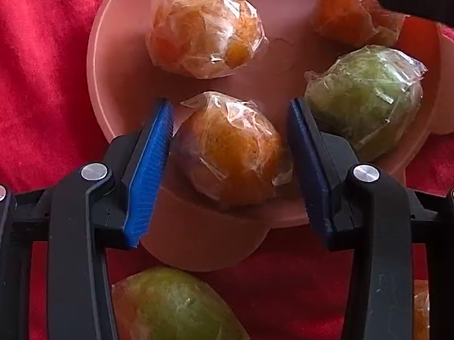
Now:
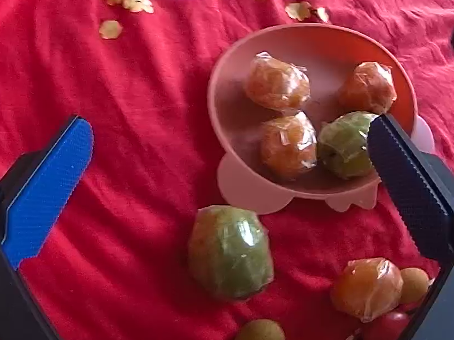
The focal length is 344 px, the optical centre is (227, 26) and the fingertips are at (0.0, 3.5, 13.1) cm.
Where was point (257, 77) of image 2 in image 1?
[160, 28]
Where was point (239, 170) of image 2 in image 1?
[163, 200]
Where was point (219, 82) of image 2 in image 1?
[105, 44]
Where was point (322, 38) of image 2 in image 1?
out of view
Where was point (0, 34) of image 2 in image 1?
out of view
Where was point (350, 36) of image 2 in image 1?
out of view
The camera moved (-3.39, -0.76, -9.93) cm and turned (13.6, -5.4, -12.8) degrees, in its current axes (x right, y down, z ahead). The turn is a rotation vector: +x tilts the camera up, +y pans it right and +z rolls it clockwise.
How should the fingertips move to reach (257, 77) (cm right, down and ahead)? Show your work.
In image 1: (160, 28)
Lens distortion: small
Without the rotation = (160, 28) rotated by (-13.6, 5.4, 12.8) degrees = (184, 98)
Parallax in x = 184 − 257 = -73 px
Pixels from centre = 184 − 227 = -43 px
Depth = (focal length × move right − pixels from centre × move ahead) ÷ parallax = (344 × (-3.39) − (-43) × (-9.93)) ÷ (-73) = (-1166.16 − 426.99) ÷ (-73) = -1593.15 ÷ (-73) = 21.8 cm
Right of the camera = (x − centre x) × depth ÷ focal length = (257 − 227) × 21.8 ÷ 344 = 1.9 cm
Down from the camera = (y − centre y) × depth ÷ focal length = (77 − 26) × 21.8 ÷ 344 = 3.2 cm
From the fingertips = (right, down, depth) − fingertips = (1.9, 3.2, 21.8) − (0.0, 3.5, 13.1) = (1.9, -0.3, 8.7) cm
Is that point where the fingertips would close? no
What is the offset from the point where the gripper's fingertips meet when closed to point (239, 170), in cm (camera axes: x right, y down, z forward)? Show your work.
In image 1: (163, 200)
Lens distortion: large, but it has little effect on this depth
Without the rotation = (163, 200) rotated by (-13.6, 5.4, 12.8) degrees = (136, 294)
Parallax in y = 294 − 170 = 124 px
Pixels from centre = 294 − 26 = 268 px
Depth = (focal length × move down − pixels from centre × move ahead) ÷ parallax = (344 × (-0.76) − 268 × (-9.93)) ÷ 124 = (-261.44 − (-2661.24)) ÷ 124 = 2399.8 ÷ 124 = 19.4 cm
Right of the camera ≈ 0.7 cm
Down from the camera ≈ 8.7 cm
From the fingertips = (right, down, depth) − fingertips = (0.7, 8.7, 19.4) − (0.0, 3.5, 13.1) = (0.7, 5.2, 6.3) cm
Is that point where the fingertips would close? no
